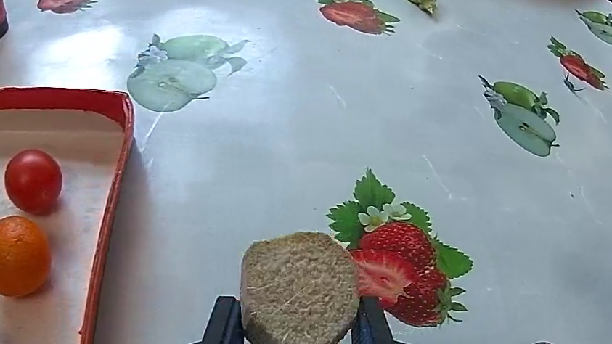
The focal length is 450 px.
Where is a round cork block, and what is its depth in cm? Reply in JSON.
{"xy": [298, 326], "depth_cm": 10.5}
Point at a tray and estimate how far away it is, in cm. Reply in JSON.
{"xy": [104, 226], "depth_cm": 18.0}
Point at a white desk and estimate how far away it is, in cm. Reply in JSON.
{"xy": [289, 125], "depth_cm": 27.7}
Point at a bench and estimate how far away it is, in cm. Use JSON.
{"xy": [245, 125], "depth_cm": 27.1}
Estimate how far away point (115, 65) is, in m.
0.29
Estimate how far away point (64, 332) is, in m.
0.17
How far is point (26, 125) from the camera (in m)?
0.24
